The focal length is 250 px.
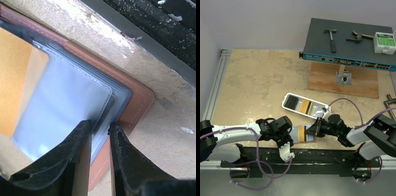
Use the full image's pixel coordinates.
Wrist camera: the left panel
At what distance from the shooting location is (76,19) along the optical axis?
132 millimetres

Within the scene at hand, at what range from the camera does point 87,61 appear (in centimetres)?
13.8

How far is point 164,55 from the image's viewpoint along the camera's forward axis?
0.13 metres

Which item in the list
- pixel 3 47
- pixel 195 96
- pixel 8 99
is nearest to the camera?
pixel 195 96

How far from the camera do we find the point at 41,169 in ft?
0.27

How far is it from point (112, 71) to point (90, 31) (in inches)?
0.97

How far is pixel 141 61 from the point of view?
0.13 meters

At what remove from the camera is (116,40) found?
0.419ft

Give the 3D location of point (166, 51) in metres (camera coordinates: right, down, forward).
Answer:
(0.038, -0.026, 0.135)

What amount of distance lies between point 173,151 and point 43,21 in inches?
4.26

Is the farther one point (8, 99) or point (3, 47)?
point (8, 99)

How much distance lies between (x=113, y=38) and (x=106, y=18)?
0.01 m

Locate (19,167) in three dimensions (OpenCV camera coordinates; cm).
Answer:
(-7.2, 6.3, 23.7)

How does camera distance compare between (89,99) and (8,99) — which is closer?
(89,99)

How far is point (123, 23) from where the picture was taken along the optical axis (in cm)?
13.0

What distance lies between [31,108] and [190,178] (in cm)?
11.1

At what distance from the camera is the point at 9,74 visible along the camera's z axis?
0.16 m
